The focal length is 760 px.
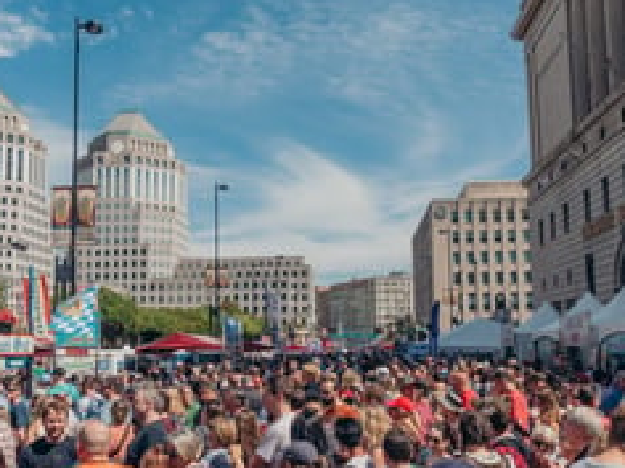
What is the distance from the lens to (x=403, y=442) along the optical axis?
17.4 feet

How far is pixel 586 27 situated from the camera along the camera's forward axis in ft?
140

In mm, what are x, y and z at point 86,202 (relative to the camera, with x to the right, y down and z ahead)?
(-6204, -836, 20573)

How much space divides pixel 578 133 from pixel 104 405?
34937mm

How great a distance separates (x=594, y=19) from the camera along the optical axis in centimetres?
4119

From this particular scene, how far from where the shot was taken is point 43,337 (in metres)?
25.7

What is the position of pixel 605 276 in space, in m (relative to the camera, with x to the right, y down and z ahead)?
(14.14, 2.12, 36.91)

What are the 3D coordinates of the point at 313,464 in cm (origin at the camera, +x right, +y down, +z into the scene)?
(1, 156, 503)

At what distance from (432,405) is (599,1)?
35853 millimetres

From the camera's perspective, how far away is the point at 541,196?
50.1 meters

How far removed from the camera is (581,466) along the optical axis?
4.52 meters

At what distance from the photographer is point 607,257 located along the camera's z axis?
119 ft

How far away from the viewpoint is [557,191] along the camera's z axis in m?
46.4

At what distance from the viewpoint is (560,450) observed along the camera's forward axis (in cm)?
778
